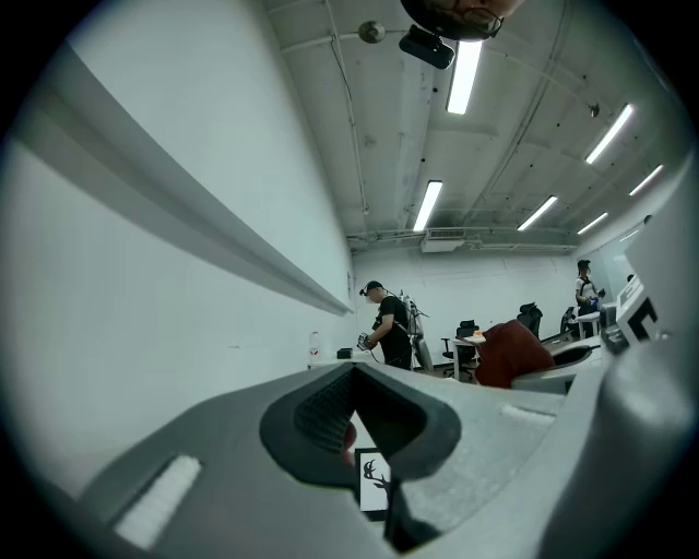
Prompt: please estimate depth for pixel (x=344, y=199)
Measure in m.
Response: About 2.575 meters.

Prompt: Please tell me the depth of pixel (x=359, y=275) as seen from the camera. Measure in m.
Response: About 3.973 meters.

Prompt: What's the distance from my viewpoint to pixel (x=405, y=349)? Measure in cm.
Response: About 148.5 centimeters.

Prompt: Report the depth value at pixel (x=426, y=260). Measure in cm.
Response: About 387.8 centimeters.

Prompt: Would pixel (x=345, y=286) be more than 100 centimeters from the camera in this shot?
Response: Yep.

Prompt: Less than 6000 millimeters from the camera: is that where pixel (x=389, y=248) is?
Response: Yep.

